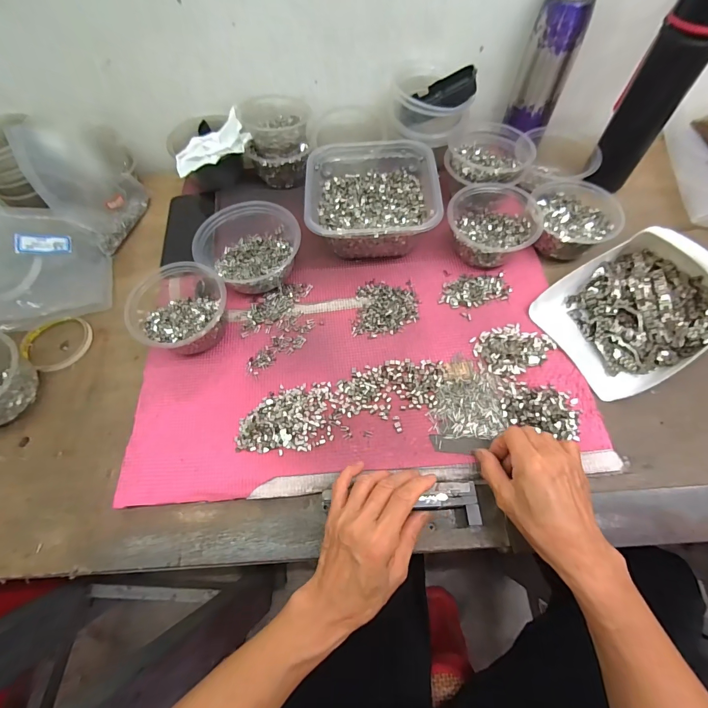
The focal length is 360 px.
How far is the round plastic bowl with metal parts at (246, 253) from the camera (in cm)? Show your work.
Endpoints: (191, 246), (300, 246)
Real span ≈ 14.4 cm
Span in pixels = 300 - 191 = 109 px
Depth = focal length · real span / span in pixels = 360 · 14.4 / 109 = 47.6 cm
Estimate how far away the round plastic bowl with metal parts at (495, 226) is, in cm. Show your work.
Endpoints: (447, 220), (543, 220)
Real span ≈ 13.0 cm
Span in pixels = 543 - 447 = 96 px
Depth = focal length · real span / span in pixels = 360 · 13.0 / 96 = 48.8 cm
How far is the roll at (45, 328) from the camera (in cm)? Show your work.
Endpoints: (22, 355), (91, 326)
Real span ≈ 9.9 cm
Span in pixels = √((91 - 22)² + (355 - 326)²) = 75 px
Depth = focal length · real span / span in pixels = 360 · 9.9 / 75 = 47.5 cm
